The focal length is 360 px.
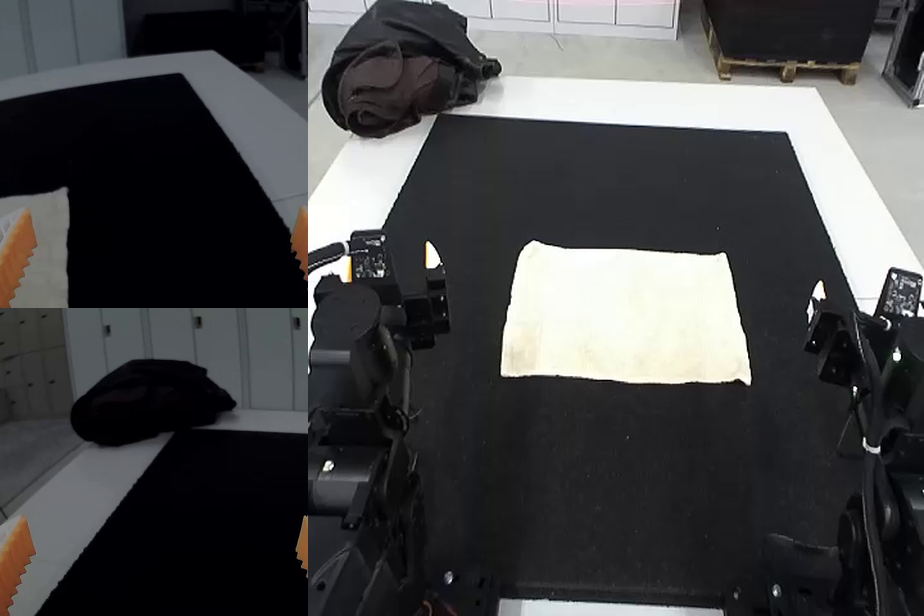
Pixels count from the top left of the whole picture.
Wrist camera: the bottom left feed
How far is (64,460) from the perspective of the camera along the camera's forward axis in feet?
9.515

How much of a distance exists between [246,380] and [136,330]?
124.4cm

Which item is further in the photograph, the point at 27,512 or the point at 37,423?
the point at 37,423

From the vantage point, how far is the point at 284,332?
9.806 feet

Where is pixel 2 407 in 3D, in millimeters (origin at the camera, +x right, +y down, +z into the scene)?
(-2076, -755, 4361)

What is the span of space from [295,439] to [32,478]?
7.364ft

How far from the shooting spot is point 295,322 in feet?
9.530

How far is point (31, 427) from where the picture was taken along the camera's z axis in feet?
13.276

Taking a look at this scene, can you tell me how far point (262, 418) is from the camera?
999mm

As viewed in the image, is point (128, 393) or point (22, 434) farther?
point (22, 434)

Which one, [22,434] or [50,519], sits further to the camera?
[22,434]

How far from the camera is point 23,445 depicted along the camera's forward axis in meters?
3.405

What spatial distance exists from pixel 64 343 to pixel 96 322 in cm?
50.2

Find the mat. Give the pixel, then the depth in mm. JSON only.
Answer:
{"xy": [201, 520], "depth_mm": 513}

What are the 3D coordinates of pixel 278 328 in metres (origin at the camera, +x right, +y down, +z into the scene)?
(1.187, -1.298, 2.993)

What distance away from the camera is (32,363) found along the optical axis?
401.2 cm

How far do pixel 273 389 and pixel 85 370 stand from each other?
2050 mm

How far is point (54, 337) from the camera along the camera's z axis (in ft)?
12.392
